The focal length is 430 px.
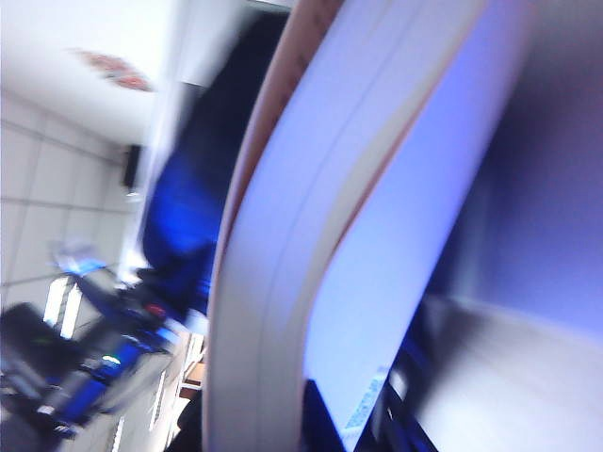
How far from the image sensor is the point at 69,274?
1.199 ft

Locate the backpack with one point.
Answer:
(203, 180)

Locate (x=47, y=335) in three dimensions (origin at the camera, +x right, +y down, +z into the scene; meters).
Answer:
(-0.238, 0.102, 0.396)

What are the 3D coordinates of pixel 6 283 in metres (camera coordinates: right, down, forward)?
(-2.025, 0.400, 2.893)

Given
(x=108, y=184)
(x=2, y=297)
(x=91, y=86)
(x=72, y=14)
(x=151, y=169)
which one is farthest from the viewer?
(x=108, y=184)

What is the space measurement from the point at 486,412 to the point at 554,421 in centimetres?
8.5

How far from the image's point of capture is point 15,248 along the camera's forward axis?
2926 mm

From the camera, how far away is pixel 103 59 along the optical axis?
1668 millimetres

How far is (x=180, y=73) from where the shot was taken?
0.74 m

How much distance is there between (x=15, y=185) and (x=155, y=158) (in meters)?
2.64

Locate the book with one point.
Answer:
[311,245]

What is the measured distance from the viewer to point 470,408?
0.36m

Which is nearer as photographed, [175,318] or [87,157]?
[175,318]

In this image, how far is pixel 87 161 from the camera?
3.57m

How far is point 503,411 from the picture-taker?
0.32 metres

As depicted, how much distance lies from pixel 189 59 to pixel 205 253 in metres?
0.46

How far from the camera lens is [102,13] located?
1272 millimetres

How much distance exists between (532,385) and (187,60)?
701 millimetres

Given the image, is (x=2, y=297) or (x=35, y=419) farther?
(x=2, y=297)
